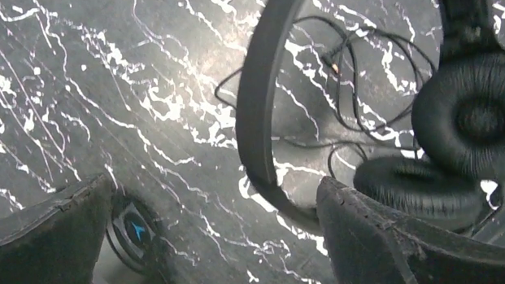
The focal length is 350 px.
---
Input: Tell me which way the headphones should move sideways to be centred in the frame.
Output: left
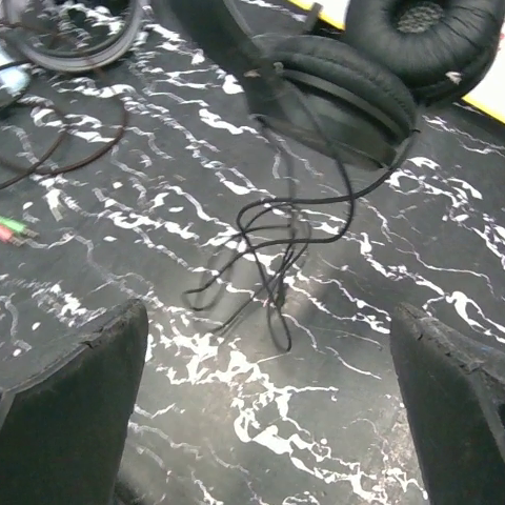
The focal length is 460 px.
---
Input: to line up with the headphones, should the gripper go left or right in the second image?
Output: right
